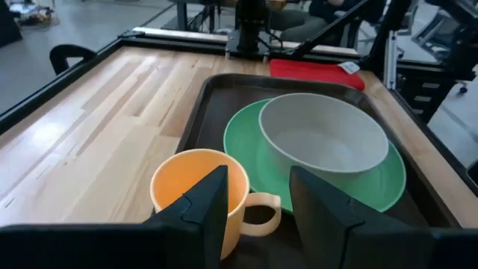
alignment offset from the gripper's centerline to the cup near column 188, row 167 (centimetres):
left: 6.4, then down: 5.8
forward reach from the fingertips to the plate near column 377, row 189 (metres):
0.178
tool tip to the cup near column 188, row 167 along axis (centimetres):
12.4
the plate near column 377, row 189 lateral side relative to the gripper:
right
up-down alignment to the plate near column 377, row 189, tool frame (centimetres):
down: 11.8
